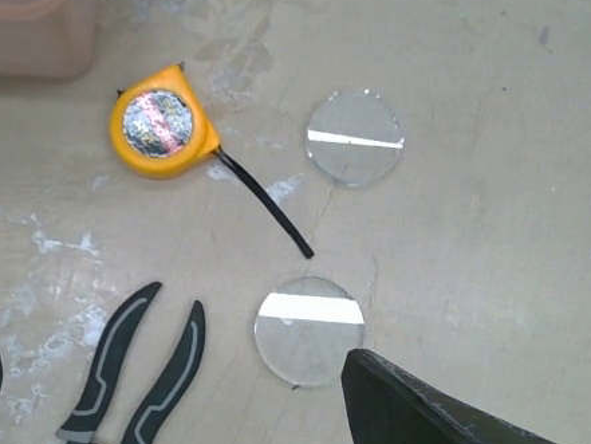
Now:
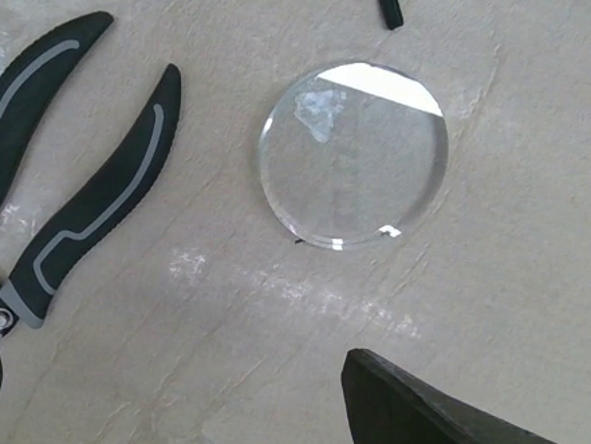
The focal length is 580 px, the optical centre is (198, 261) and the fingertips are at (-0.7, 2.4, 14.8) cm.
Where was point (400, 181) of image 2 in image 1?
[342, 338]
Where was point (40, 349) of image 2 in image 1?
out of view
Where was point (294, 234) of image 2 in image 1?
[290, 383]
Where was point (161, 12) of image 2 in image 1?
[186, 276]
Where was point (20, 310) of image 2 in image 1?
out of view
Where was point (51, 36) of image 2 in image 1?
[131, 299]
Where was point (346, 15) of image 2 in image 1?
[284, 257]
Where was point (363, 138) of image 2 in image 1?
[313, 318]
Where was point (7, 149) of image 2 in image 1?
[113, 363]
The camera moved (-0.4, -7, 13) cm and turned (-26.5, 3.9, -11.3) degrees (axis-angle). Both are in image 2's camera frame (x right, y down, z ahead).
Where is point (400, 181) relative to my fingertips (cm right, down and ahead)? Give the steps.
In image 1: (342, 338)
Lens distortion: small
Without the rotation = (342, 338) rotated by (26.5, -3.9, 11.3) degrees = (314, 89)
Shift in y = 89 - 181 = -92 px
Pixels from centre = 89 - 261 = -172 px
Depth = (focal length · move down - pixels from centre · move ahead) / shift = (580 · (-7) - (-172) · 13) / (-92) = (-4060 - (-2236)) / (-92) = -1824 / (-92) = 19.8 cm
Right of the camera = (x - centre x) · depth / focal length = (400 - 198) · 19.8 / 580 = 6.9 cm
Down from the camera = (y - centre y) · depth / focal length = (181 - 261) · 19.8 / 580 = -2.7 cm
Offset = (right, down, depth) - fingertips = (6.9, -2.7, 19.8) - (-0.7, 2.4, 14.8) = (7.6, -5.1, 5.0) cm
Would closing now pinch that exact spot? no
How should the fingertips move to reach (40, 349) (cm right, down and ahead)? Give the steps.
In image 1: out of view, so can't triangulate
Depth by eye ≈ 22.9 cm
Right of the camera = (x - centre x) · depth / focal length = (40 - 198) · 22.9 / 580 = -6.2 cm
Down from the camera = (y - centre y) · depth / focal length = (349 - 261) · 22.9 / 580 = 3.5 cm
Offset = (right, down, depth) - fingertips = (-6.2, 3.5, 22.9) - (-0.7, 2.4, 14.8) = (-5.5, 1.1, 8.1) cm
Would closing now pinch that exact spot? no
